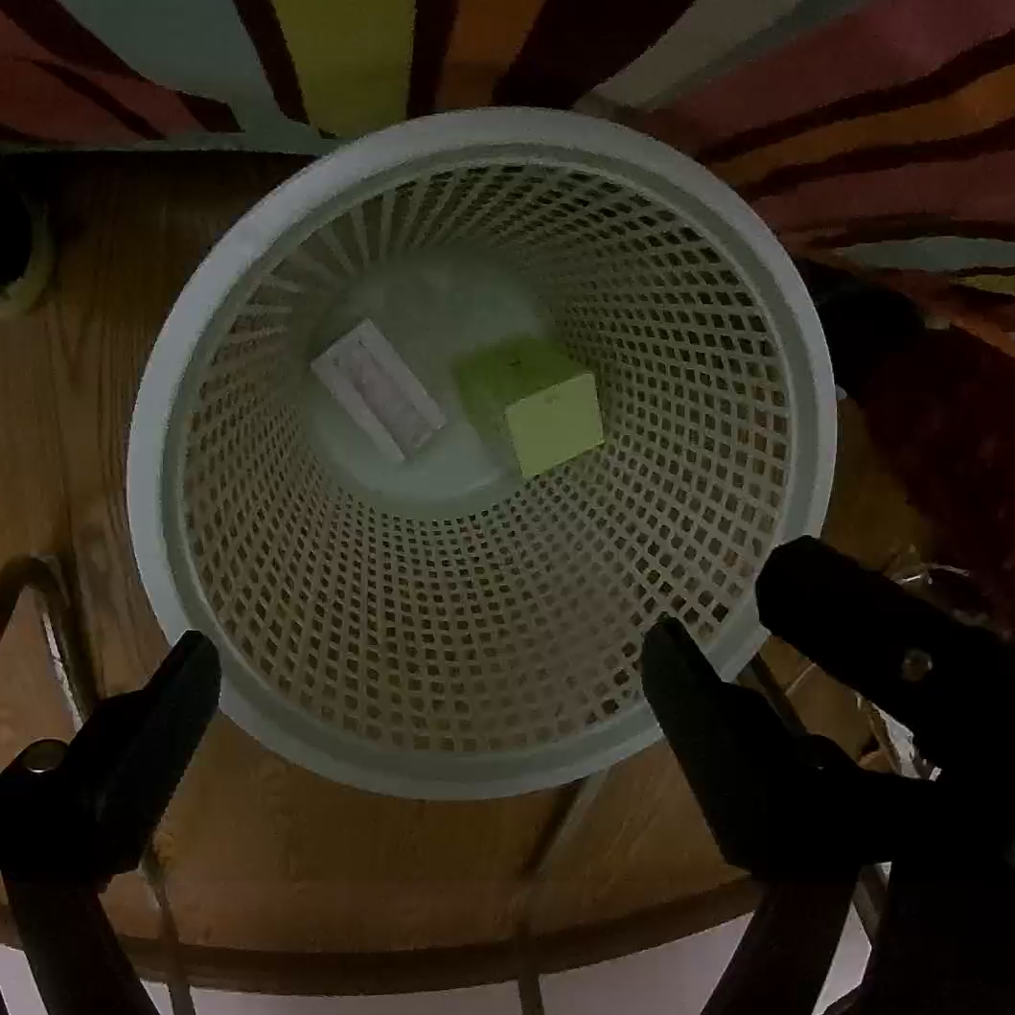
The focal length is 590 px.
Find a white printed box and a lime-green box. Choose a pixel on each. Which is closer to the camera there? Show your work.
White printed box: pixel (378, 402), depth: about 37.1 cm
Lime-green box: pixel (541, 409), depth: about 31.2 cm
Comparison: 31.2 < 37.1
Closer: lime-green box
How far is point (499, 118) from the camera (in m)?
0.13
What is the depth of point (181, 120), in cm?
14.4
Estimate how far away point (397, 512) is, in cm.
38.1
